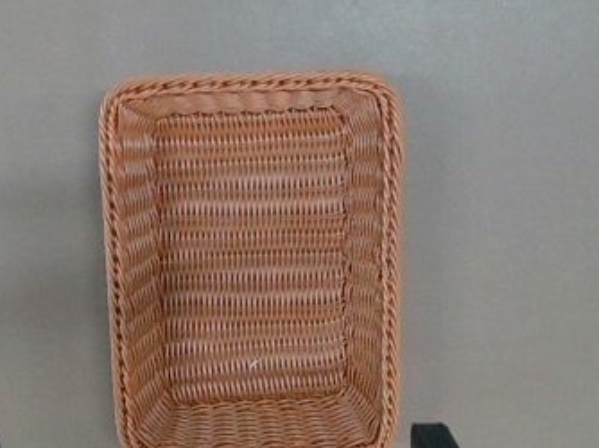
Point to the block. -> Not visible
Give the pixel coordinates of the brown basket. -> (250,269)
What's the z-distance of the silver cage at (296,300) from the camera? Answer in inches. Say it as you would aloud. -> Not visible
